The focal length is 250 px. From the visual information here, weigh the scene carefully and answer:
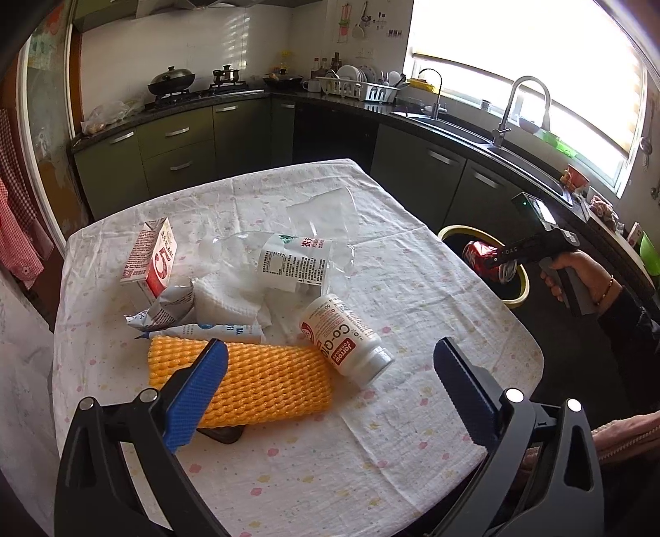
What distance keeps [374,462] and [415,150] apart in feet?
3.121

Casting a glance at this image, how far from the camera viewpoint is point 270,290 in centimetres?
28.0

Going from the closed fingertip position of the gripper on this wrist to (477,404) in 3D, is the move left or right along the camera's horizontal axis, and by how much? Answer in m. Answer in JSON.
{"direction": "right", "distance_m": 0.052}

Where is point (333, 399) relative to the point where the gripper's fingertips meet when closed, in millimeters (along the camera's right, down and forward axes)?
(5, 74, 70)

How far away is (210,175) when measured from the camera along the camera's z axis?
4.506 feet

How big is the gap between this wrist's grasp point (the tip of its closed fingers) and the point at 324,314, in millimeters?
81

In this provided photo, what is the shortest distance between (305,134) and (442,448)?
142.6 centimetres

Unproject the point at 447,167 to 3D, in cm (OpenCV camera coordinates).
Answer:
(42.1, -36.8, 76.9)

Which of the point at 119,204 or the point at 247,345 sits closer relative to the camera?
the point at 247,345

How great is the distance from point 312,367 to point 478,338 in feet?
0.661

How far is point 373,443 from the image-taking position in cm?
17.3

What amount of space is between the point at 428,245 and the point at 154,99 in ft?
6.042

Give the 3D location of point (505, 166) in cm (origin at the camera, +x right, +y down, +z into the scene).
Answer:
(55.5, -33.1, 60.0)

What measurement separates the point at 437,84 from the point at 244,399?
159.5cm

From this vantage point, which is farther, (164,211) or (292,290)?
(164,211)

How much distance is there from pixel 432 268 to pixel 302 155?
4.104 feet

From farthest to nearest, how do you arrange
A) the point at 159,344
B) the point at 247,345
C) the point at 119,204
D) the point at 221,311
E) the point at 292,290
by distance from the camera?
the point at 119,204, the point at 292,290, the point at 221,311, the point at 247,345, the point at 159,344

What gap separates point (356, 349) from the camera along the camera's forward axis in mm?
191

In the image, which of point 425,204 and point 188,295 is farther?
point 425,204

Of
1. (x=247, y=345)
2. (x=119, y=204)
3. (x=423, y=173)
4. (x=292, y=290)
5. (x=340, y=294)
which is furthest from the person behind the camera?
(x=119, y=204)

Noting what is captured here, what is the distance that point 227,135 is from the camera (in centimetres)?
129.1

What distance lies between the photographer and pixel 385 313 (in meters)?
0.273

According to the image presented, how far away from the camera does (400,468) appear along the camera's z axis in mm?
157

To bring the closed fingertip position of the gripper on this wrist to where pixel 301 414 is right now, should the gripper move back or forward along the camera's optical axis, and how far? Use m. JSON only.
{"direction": "forward", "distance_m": 0.043}

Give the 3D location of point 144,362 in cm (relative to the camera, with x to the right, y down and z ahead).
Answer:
(-18.3, 8.9, 19.4)

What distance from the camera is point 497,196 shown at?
66.9cm

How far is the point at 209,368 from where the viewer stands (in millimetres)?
91
